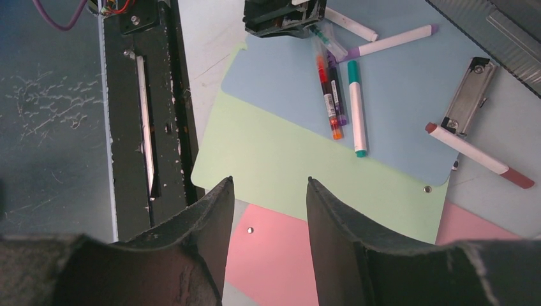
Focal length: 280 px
<question>how far forward must the claw go to be level with the blue sheet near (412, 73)
(in cm)</question>
<answer>20.2cm</answer>
<question>What's the sideways correction so the jaws line up with the metal clip near (468, 100) in cm?</question>
<answer>22.1cm to the right</answer>
<question>if the hand moves 8.3cm straight ahead, does it still fall short of the metal clip near (468, 100)</question>
<answer>Yes</answer>
